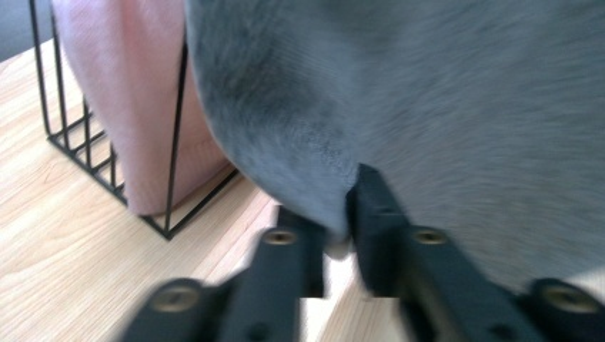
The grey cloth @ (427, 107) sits 12.0 cm from the camera.
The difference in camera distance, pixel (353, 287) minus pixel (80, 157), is -5.4 cm.
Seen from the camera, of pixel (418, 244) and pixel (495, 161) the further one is pixel (495, 161).
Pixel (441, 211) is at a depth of 13.6 cm.
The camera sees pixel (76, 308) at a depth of 19.9 cm.
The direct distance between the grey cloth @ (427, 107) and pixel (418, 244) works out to 7.0 cm.
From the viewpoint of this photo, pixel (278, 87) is 9.3 cm away.
